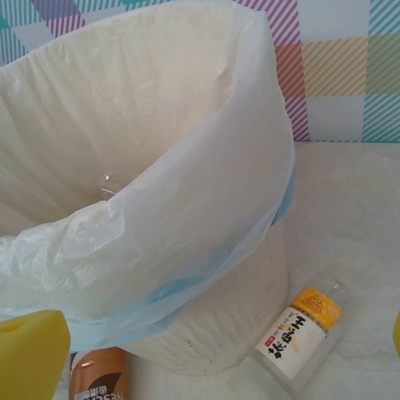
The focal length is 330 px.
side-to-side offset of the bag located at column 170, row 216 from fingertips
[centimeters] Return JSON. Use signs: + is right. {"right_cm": -2.5}
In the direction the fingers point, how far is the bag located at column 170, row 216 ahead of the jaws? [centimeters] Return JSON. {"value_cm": 5.5}
